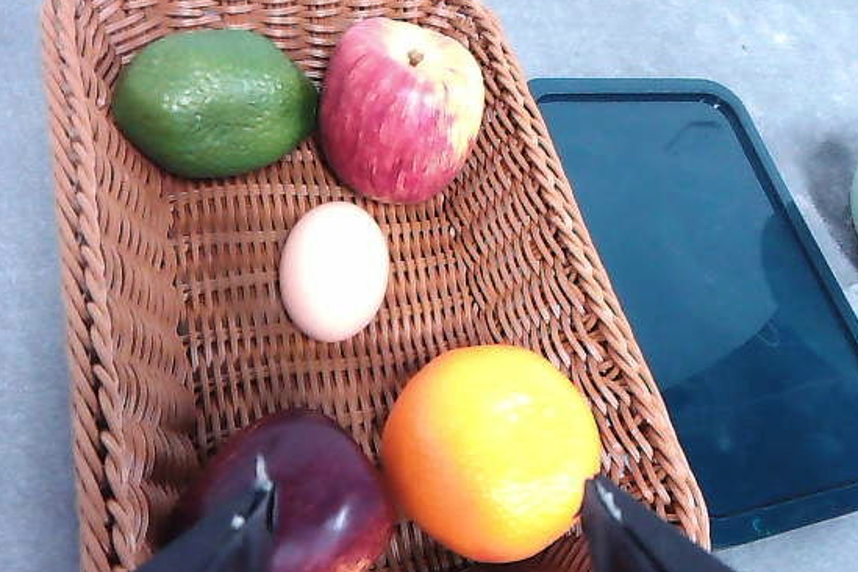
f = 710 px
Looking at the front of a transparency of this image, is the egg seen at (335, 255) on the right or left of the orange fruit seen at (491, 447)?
left
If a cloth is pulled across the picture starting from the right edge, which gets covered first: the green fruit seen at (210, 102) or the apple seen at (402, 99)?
the apple
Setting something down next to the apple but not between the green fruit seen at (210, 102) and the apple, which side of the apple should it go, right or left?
right
